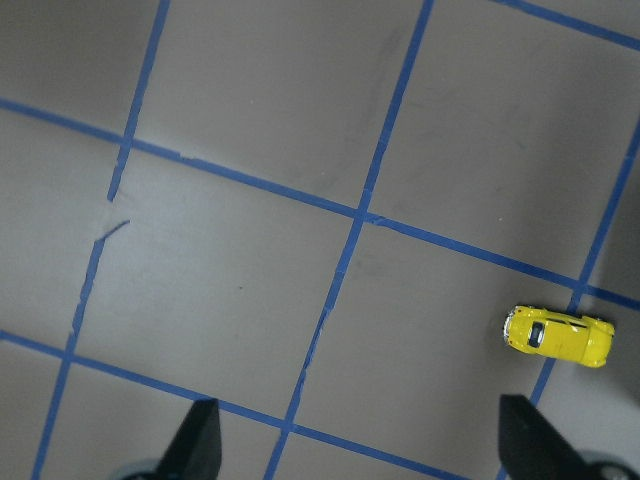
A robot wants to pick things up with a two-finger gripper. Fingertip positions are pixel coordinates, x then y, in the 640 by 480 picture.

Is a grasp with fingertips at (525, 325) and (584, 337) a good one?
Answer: No

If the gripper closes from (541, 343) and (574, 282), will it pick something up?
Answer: No

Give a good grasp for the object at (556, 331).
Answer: [[547, 360], [561, 302]]

